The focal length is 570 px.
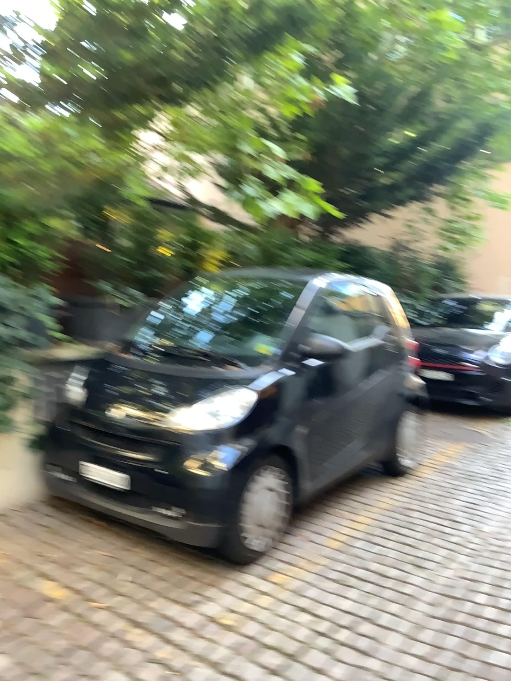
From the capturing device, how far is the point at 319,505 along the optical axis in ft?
11.7

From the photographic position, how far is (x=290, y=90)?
461 cm

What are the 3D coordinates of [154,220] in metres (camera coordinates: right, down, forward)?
(-0.82, -0.92, 4.64)

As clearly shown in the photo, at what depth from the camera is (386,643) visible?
221cm

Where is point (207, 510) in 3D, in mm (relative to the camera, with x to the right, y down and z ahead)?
(-217, 824, 2627)

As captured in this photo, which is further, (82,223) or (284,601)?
(82,223)

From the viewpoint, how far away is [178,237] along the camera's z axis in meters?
4.98

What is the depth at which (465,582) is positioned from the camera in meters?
2.66

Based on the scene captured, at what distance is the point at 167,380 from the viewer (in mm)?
2895

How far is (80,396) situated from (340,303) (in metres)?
2.03

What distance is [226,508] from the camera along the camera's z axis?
2.71 metres

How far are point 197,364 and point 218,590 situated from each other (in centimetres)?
110

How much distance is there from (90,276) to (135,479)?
1974 millimetres

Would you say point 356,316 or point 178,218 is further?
point 178,218

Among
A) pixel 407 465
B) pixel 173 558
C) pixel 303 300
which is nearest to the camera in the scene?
pixel 173 558

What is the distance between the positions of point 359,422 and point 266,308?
1.24 m

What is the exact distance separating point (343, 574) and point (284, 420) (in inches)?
33.8

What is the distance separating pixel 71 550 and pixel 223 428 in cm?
99

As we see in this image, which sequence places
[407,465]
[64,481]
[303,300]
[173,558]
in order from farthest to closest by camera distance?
[407,465], [303,300], [64,481], [173,558]

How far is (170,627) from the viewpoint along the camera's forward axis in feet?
7.36

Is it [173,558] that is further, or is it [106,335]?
[106,335]

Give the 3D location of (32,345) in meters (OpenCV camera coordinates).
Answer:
(-1.44, 0.08, 3.66)

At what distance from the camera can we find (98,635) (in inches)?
86.0
